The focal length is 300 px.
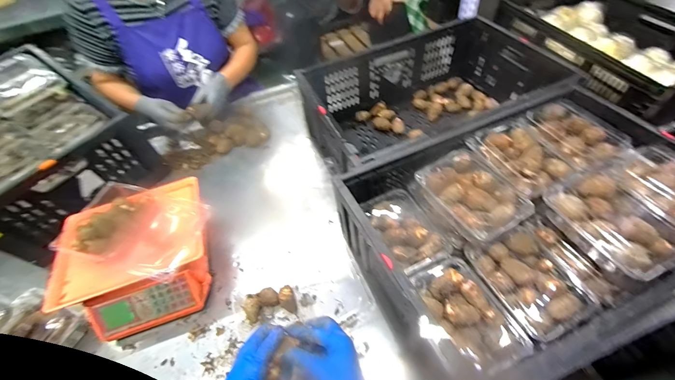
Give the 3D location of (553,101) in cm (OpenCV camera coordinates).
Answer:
(45.6, -18.7, 63.3)

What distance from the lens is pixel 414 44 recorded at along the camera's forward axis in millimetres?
853

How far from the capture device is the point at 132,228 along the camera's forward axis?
1.992 feet

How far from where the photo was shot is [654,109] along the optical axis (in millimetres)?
688

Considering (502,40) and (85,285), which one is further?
(502,40)

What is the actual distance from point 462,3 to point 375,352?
1.003 metres

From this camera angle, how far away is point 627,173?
52.2 centimetres

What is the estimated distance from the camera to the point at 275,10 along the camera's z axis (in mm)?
2361

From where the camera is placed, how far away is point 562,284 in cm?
47.4

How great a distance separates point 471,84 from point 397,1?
1.728 feet

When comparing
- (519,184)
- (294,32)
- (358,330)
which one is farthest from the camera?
(294,32)

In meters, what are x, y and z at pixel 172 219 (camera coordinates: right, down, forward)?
(-0.346, 0.061, 0.629)

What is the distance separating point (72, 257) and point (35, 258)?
25.4cm

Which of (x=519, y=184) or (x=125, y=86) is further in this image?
(x=125, y=86)

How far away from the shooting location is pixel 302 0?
239.9 cm

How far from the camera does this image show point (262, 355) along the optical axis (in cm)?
40.3

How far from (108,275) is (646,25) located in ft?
5.135

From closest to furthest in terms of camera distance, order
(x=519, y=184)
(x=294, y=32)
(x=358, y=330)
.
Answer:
(x=519, y=184) < (x=358, y=330) < (x=294, y=32)

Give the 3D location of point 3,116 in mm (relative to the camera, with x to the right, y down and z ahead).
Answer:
(-884, -193, 793)

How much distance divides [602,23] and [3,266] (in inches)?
74.01

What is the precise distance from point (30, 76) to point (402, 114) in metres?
1.028

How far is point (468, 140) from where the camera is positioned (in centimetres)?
60.9

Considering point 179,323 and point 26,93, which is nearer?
point 179,323
